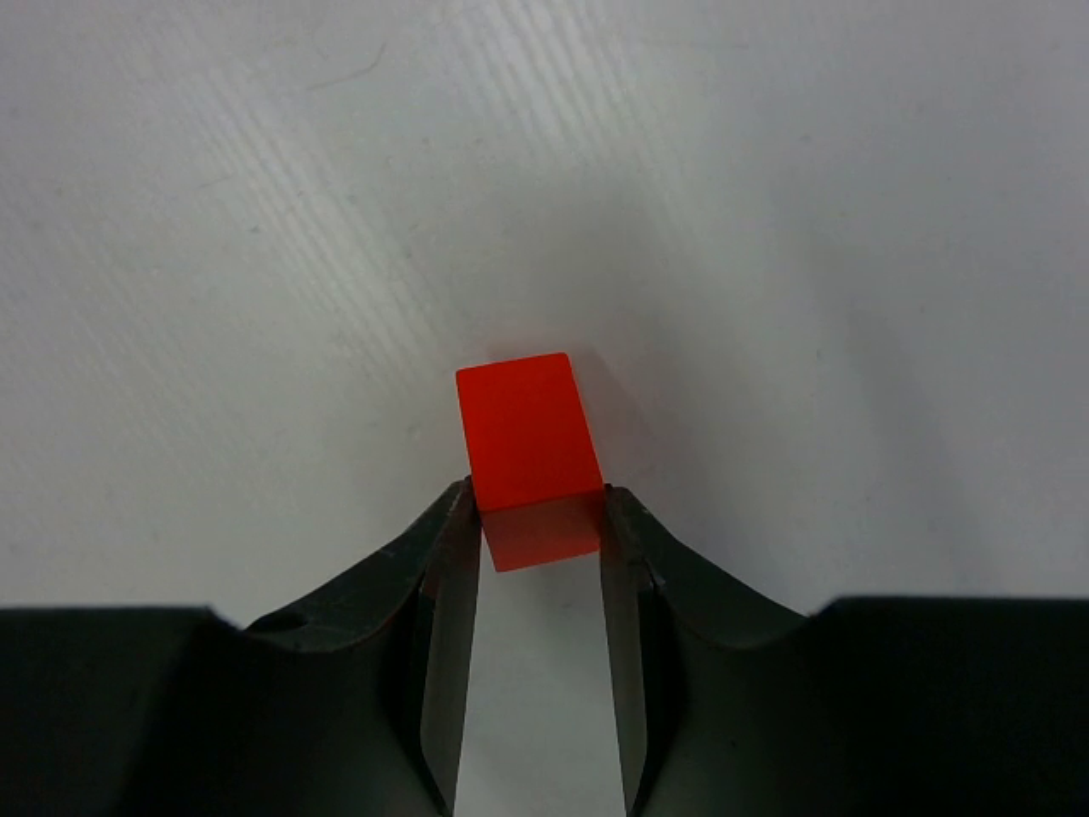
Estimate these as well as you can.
Query: wondering how long the block is
(a) 9.8 cm
(b) 4.7 cm
(c) 20.4 cm
Result: (b) 4.7 cm
Query: Do you know how wide the block is?
(a) 4.5 cm
(b) 0.7 cm
(c) 1.3 cm
(d) 2.5 cm
Result: (d) 2.5 cm
